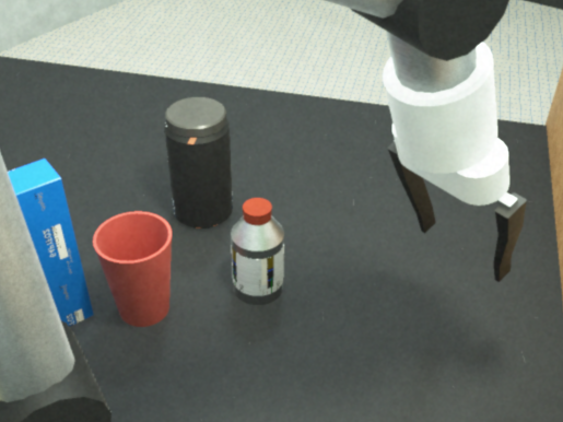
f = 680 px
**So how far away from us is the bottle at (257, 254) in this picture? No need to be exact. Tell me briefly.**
Somewhere near 28 inches.

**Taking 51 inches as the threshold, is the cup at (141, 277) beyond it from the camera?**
nope

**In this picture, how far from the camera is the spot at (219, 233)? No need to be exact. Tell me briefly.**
The camera is 33 inches from the spot at (219, 233).

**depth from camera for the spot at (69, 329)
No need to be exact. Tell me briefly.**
Maybe 19 inches.

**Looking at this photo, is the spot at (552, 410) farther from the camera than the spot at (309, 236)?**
nope

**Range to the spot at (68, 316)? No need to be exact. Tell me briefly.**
28 inches.

